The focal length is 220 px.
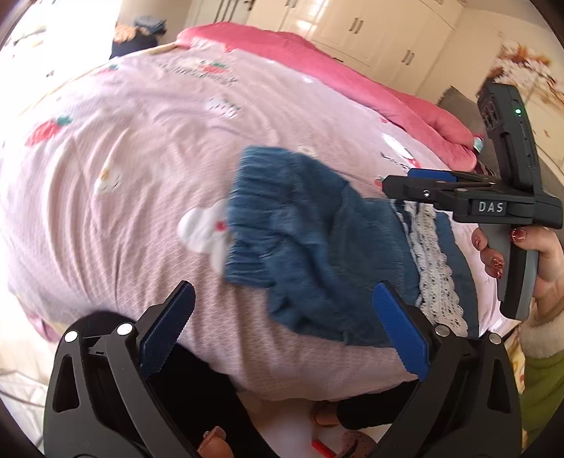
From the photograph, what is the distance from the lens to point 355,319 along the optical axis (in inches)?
6.16

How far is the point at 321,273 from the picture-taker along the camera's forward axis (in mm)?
153

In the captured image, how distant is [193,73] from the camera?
38.5 cm

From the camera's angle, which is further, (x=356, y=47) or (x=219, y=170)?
(x=356, y=47)

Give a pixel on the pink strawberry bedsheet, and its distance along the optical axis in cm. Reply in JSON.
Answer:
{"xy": [139, 167], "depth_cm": 18.0}

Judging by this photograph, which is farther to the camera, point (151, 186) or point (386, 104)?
point (386, 104)

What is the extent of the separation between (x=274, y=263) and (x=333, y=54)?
9.525 ft

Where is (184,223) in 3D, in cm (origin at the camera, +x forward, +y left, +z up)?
(17.0, 8.0, 0.4)

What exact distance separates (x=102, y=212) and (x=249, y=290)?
144 millimetres

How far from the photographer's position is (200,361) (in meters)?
0.13

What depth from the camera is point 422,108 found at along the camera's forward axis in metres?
0.93

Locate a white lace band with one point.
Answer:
(435, 260)

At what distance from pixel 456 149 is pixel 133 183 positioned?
4.624ft

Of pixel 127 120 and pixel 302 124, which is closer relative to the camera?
pixel 127 120

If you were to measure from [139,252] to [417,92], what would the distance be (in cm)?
339.5

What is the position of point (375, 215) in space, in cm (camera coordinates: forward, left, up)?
(23.9, -10.8, 1.6)

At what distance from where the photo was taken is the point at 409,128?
73.3 cm

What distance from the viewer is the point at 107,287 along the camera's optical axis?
0.13 metres

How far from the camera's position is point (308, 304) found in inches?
5.97
